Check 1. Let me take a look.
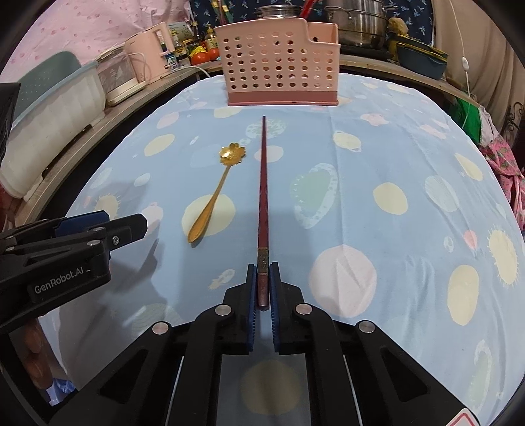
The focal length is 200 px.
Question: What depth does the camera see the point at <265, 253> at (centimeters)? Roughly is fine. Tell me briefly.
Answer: 13 cm or so.

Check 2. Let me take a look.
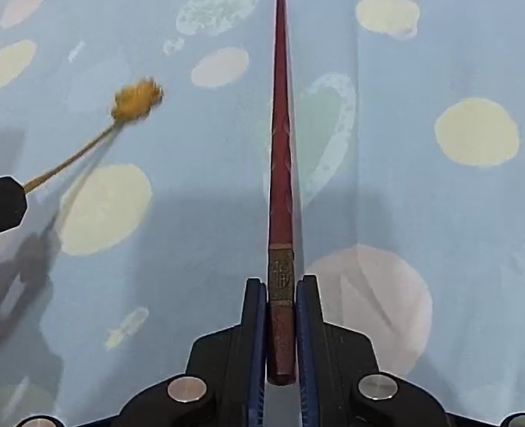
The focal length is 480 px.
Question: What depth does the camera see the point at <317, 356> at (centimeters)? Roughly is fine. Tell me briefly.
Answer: Roughly 9 cm.

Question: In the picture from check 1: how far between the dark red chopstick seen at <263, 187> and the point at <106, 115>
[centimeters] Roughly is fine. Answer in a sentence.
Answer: The distance is about 58 cm.

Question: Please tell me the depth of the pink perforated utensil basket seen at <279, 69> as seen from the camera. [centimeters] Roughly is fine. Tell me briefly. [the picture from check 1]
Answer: 24 cm or so.

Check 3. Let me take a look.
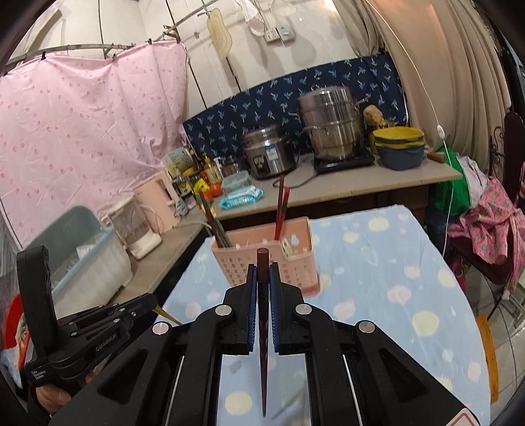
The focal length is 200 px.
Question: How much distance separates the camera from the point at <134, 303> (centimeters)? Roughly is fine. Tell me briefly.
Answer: Close to 15 cm.

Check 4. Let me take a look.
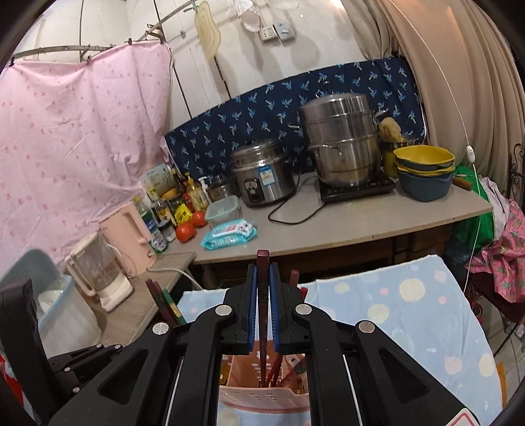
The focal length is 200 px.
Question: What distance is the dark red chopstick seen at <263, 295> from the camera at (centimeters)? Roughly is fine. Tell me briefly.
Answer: Depth: 12 cm.

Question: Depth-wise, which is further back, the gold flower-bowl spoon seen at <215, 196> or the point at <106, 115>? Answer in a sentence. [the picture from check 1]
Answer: My answer is the point at <106, 115>.

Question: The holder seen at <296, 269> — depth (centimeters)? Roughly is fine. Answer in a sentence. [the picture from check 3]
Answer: Its depth is about 36 cm.

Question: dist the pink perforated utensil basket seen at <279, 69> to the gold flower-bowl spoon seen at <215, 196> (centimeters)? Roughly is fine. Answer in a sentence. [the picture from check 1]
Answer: I'd say 23 cm.

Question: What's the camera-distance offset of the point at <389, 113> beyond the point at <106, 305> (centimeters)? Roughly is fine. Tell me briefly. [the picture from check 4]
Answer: 27 cm farther.

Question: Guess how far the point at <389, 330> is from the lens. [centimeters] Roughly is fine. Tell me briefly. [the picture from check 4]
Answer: 27 cm.

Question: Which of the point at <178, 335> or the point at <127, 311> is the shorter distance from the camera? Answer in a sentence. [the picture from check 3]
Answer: The point at <178, 335> is closest.

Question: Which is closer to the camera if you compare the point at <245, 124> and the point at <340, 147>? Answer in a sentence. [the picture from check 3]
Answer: The point at <340, 147> is nearer.

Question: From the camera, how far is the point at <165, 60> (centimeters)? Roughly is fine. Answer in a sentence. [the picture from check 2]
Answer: I'd say 25 cm.

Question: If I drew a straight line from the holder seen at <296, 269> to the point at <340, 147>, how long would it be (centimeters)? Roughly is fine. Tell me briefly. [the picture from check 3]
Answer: 66 cm

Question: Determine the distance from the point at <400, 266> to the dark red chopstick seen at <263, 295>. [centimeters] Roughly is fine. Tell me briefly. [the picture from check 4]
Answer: Around 42 cm.

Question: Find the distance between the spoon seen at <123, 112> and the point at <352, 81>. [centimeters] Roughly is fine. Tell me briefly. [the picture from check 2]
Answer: Just about 11 cm.

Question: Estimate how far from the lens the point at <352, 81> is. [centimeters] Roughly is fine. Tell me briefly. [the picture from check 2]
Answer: 20 cm from the camera.

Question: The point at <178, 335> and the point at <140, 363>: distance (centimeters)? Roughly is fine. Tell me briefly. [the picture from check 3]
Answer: 2 cm or so.

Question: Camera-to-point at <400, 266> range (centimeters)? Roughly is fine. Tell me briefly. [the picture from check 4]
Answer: Somewhere near 39 cm.

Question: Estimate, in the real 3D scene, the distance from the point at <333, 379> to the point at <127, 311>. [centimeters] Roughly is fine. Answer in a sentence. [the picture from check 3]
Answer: They're about 18 cm apart.

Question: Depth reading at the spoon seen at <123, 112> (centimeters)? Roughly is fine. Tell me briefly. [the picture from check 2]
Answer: Roughly 23 cm.

